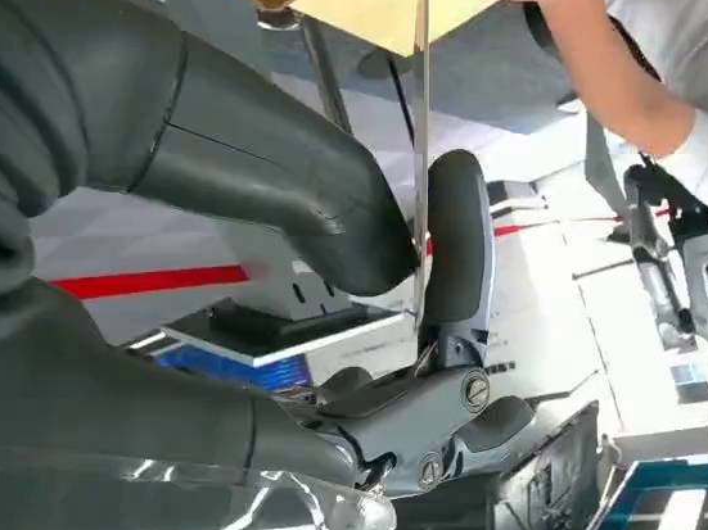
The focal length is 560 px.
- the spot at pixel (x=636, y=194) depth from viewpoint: 186.5 cm
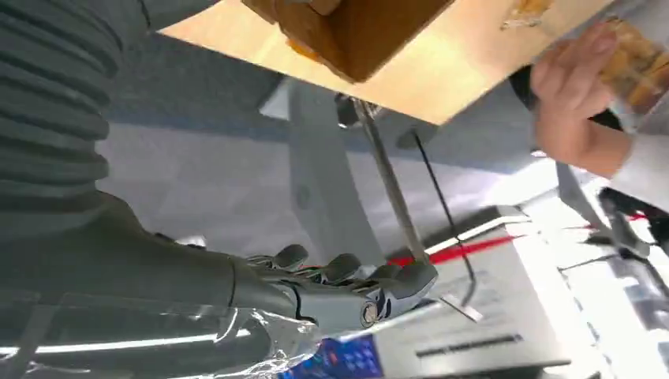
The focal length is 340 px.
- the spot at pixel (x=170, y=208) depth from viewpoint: 227.1 cm
